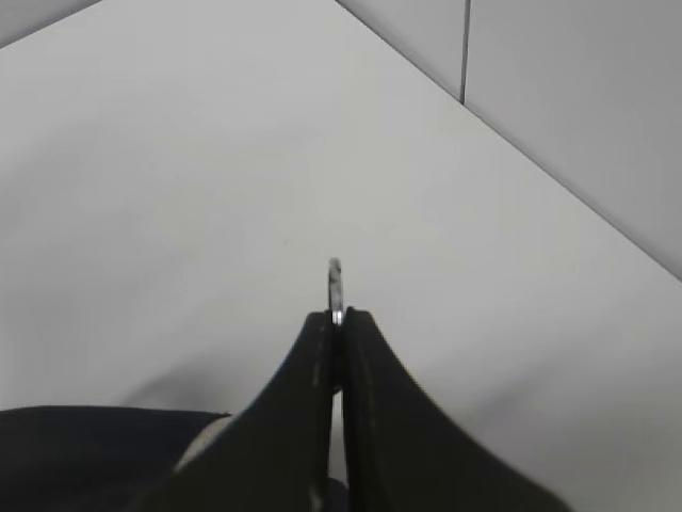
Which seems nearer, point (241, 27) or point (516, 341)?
point (516, 341)

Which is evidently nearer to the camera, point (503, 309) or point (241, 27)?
point (503, 309)

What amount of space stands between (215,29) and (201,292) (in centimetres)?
32.8

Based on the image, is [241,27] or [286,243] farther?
[241,27]

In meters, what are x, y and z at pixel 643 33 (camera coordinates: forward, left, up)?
(0.280, -0.159, 0.108)

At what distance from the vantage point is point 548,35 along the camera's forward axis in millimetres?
333

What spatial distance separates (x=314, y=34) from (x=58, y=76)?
0.922 ft

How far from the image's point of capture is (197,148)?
0.468 m

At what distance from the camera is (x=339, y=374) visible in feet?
0.338

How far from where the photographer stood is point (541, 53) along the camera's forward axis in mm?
347

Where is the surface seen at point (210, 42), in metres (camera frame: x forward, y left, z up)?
(0.559, 0.141, 0.207)

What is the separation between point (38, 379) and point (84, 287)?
0.072 meters

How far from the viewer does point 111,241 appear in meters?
0.421

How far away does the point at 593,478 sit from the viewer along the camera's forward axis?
27.6 centimetres

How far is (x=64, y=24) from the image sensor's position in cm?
62.7

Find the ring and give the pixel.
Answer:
(336,286)

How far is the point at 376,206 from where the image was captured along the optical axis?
1.315ft

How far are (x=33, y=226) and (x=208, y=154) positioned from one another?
0.515 feet
